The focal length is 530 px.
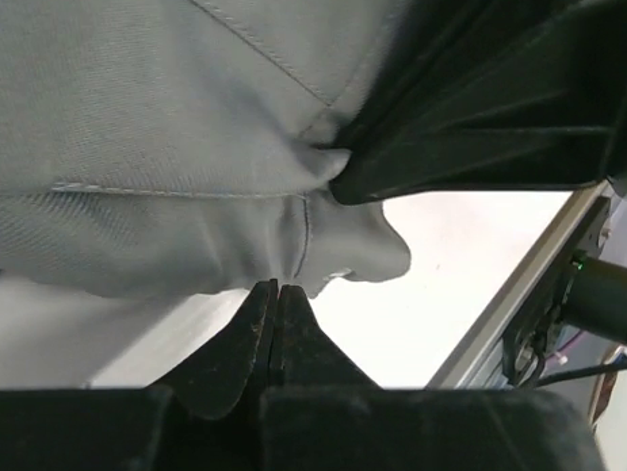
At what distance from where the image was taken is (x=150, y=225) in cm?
12.3

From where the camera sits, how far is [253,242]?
6.02 inches

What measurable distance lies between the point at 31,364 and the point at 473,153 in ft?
0.437

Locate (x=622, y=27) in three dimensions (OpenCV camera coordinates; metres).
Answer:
(0.073, -0.049, 0.127)

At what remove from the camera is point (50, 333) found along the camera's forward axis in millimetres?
122

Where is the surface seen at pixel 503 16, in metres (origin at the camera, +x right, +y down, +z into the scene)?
(0.045, -0.052, 0.127)

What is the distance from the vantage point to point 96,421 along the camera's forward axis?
32 millimetres

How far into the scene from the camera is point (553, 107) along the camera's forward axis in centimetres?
14.8

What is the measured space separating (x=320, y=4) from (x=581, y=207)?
1.251 ft

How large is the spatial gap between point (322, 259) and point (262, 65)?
0.231ft

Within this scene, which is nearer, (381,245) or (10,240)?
(10,240)

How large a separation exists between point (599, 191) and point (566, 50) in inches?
15.83

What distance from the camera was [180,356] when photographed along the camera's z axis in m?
0.157

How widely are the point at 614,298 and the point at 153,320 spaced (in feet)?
1.287

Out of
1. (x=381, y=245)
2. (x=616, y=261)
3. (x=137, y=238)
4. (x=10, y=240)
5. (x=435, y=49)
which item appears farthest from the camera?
(x=616, y=261)

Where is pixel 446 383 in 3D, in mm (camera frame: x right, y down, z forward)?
(84, 94, 336)

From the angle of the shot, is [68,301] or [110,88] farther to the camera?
[68,301]

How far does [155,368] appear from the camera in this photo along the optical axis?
0.150 meters

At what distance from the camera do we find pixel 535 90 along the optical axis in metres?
0.144

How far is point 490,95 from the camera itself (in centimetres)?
14.4

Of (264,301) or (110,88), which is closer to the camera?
(110,88)

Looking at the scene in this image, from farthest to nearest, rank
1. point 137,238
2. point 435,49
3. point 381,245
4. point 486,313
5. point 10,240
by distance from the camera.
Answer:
1. point 486,313
2. point 381,245
3. point 435,49
4. point 137,238
5. point 10,240

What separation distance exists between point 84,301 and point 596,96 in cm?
14.3
